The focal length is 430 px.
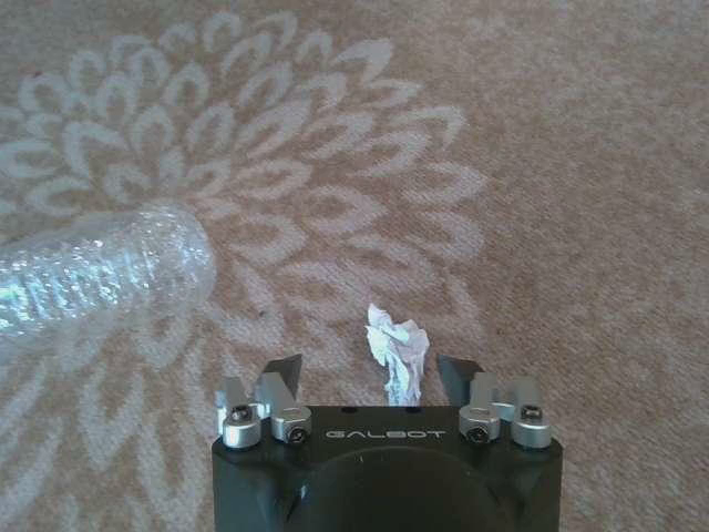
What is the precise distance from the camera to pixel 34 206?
0.320 metres

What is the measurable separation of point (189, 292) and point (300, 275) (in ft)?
0.234

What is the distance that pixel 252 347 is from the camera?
25.3 centimetres

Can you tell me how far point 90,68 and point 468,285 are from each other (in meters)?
0.380

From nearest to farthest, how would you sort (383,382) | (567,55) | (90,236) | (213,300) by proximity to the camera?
1. (383,382)
2. (213,300)
3. (90,236)
4. (567,55)

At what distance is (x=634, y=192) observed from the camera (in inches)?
10.82

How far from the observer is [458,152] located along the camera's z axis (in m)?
0.303

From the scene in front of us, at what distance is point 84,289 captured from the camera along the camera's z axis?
0.927 ft

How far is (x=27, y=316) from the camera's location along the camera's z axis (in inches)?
10.94

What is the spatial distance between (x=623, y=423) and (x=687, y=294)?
0.286 ft

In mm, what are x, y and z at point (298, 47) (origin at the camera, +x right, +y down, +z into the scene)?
(-43, -191, 370)

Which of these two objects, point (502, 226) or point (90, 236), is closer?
point (502, 226)

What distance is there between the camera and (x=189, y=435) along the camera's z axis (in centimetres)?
23.4

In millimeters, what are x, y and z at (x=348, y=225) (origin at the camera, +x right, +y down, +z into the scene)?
(0, -28, 285)

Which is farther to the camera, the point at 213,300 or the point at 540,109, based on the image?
the point at 540,109

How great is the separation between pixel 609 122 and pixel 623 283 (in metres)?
0.126

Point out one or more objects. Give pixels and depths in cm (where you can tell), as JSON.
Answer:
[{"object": "tiny white scrap", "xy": [397, 348], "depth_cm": 22.9}, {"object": "clear bottle", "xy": [99, 276]}]

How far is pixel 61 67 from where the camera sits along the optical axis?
1.284 feet
